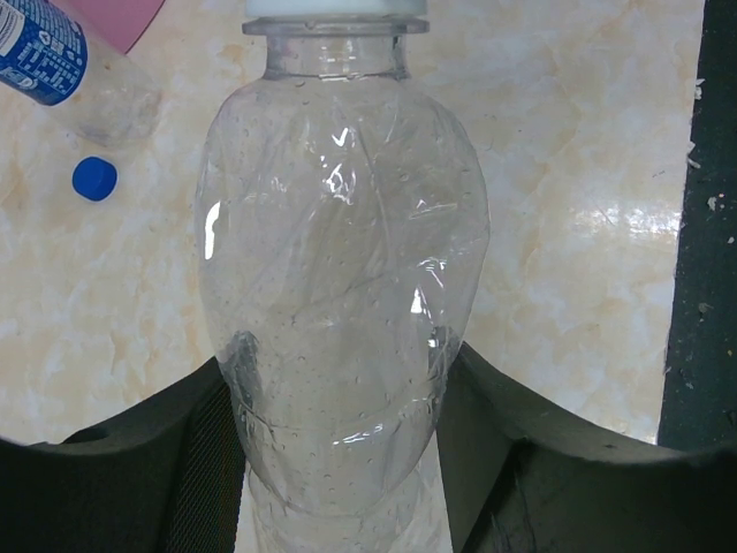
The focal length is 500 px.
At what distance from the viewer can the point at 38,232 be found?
0.360 metres

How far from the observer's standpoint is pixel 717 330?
9.02 inches

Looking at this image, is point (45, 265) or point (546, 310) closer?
point (546, 310)

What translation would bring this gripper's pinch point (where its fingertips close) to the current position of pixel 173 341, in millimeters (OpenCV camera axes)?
(-115, 21, 156)

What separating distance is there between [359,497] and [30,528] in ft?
0.245

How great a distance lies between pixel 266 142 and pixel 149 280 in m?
0.270

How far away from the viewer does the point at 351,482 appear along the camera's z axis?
10.2 cm

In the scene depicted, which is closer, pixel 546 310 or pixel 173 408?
pixel 173 408

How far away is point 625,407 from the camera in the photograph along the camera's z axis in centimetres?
22.8

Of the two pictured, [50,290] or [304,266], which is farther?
[50,290]

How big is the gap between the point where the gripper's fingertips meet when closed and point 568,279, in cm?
14.4

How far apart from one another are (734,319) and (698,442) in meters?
0.057

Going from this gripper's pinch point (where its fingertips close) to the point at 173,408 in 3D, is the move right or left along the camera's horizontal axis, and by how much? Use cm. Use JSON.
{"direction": "left", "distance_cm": 2.8}

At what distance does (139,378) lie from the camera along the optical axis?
306mm

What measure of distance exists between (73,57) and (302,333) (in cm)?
28.3

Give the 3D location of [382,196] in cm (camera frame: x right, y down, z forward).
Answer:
(0.2, -1.4, 8.5)

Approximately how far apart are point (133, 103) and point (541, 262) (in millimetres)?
278

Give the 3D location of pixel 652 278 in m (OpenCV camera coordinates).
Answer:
(0.132, 0.001, 0.236)

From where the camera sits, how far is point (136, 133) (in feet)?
1.117

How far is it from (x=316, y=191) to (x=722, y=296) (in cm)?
22.8

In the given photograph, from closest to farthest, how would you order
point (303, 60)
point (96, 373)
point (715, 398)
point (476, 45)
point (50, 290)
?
point (303, 60), point (715, 398), point (476, 45), point (96, 373), point (50, 290)

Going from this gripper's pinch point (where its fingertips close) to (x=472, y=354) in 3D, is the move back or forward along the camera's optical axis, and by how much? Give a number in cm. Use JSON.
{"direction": "back", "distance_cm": 2.3}

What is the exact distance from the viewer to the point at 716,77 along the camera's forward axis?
255 millimetres

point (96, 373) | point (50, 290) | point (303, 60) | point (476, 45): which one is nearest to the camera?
point (303, 60)

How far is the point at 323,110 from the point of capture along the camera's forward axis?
81mm

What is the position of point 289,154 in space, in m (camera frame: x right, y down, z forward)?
(-0.013, -0.020, 0.081)

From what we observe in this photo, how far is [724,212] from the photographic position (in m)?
0.242
